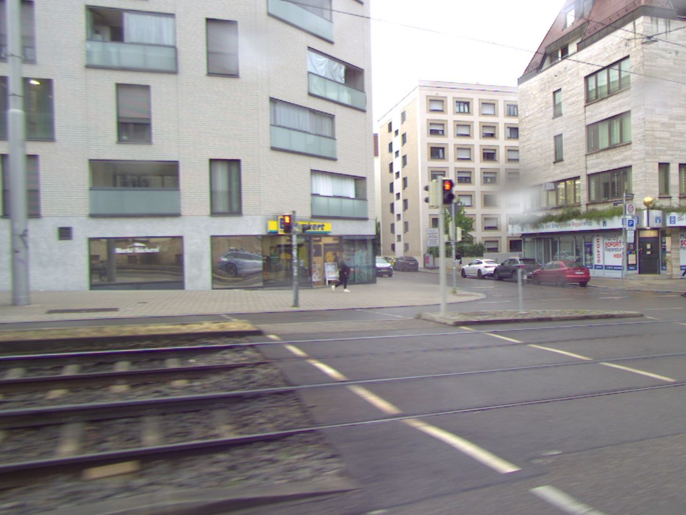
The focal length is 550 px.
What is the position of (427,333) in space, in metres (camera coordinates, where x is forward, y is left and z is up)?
(9.09, -1.43, -1.22)

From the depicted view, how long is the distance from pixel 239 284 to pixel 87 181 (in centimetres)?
815

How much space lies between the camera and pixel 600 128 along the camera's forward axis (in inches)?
1322

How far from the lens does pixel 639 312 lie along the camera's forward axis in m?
12.0

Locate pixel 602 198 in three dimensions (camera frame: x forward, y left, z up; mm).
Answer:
(32950, -16434, 3572)

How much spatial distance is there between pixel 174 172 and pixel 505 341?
18.7 m

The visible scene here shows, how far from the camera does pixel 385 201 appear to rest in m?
79.7

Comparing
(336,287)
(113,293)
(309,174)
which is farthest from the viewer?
(309,174)

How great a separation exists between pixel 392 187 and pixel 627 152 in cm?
4617

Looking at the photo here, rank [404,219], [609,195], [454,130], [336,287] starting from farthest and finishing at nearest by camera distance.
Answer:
1. [404,219]
2. [454,130]
3. [609,195]
4. [336,287]

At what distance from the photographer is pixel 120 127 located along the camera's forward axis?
23.3 meters

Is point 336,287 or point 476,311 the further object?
point 336,287

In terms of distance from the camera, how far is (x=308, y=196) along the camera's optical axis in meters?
26.8

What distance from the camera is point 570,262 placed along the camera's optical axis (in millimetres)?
28690

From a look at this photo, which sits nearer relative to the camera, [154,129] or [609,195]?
[154,129]

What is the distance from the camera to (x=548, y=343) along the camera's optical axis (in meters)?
8.43

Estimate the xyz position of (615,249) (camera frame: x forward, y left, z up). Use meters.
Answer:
(32.06, -16.82, 0.48)

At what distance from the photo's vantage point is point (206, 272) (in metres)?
24.1

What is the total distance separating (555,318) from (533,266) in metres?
22.0

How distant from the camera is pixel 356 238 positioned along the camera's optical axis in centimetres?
4598

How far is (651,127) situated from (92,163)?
28.8 metres

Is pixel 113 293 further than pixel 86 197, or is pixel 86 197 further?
pixel 86 197

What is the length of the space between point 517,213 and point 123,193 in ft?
95.4
